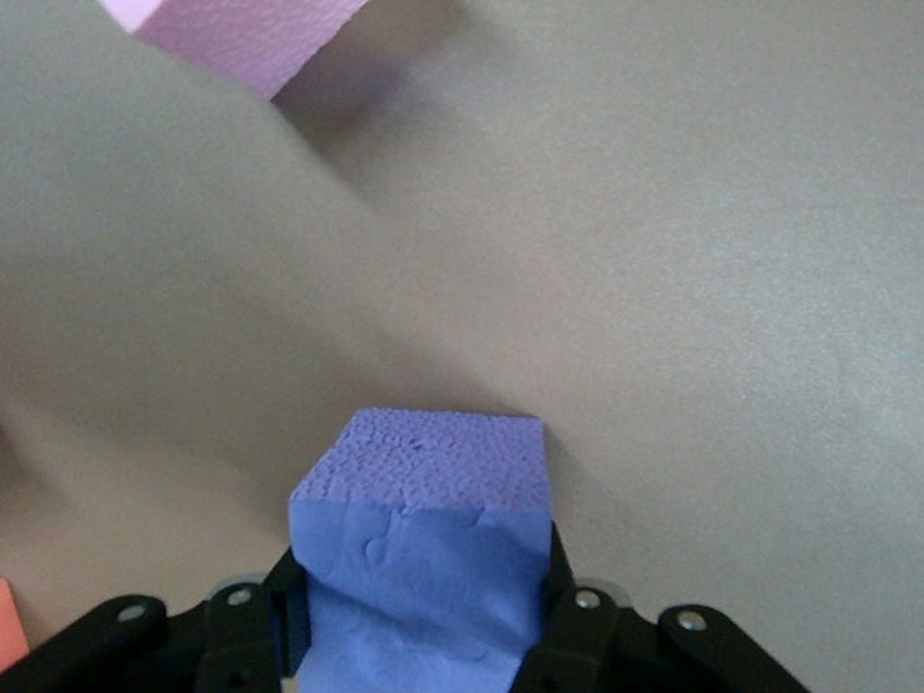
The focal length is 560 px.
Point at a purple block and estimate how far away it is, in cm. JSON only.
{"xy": [422, 516], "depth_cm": 12.1}
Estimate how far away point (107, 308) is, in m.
0.18
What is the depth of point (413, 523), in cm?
12.2
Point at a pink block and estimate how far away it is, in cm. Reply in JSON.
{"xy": [257, 42], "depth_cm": 12.9}
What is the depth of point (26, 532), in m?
0.20
